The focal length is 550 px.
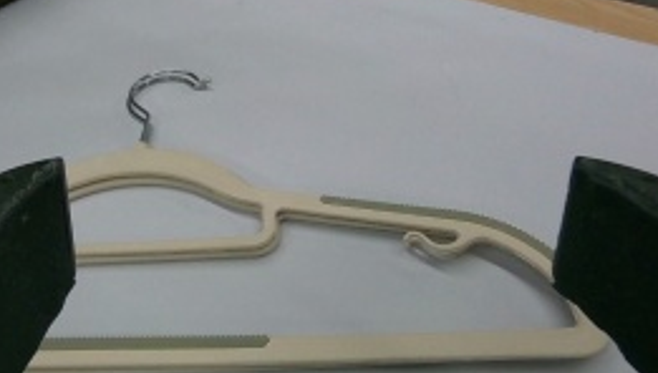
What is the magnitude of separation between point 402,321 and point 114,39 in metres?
0.300

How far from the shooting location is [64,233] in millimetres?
84

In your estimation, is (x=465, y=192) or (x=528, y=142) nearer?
(x=465, y=192)

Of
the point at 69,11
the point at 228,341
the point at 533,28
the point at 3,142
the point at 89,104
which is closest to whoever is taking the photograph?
the point at 228,341

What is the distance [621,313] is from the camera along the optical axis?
89mm

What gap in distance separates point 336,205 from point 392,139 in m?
0.063

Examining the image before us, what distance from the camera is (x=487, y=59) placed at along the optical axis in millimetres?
375

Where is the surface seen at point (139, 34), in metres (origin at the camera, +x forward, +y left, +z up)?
(0.401, 0.145, 0.117)

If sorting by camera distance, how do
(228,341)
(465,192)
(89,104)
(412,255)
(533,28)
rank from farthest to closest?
(533,28) > (89,104) > (465,192) > (412,255) > (228,341)

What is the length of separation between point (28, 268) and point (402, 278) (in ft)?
0.646

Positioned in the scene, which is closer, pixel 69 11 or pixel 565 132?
pixel 565 132

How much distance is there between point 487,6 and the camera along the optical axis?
0.422 meters

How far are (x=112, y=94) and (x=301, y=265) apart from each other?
0.186 meters

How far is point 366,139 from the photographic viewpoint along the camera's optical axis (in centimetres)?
31.9

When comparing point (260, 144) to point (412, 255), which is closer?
point (412, 255)

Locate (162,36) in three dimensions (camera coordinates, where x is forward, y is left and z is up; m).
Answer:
(0.397, 0.126, 0.114)

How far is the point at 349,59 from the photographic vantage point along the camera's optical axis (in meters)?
0.376

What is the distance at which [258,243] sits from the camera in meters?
0.261

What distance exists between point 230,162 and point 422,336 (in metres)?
0.139

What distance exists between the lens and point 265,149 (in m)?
0.312

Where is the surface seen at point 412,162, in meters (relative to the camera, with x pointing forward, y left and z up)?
(0.306, -0.044, 0.014)

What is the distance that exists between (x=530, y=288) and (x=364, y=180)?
0.309 ft

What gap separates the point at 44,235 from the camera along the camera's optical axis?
0.078 metres
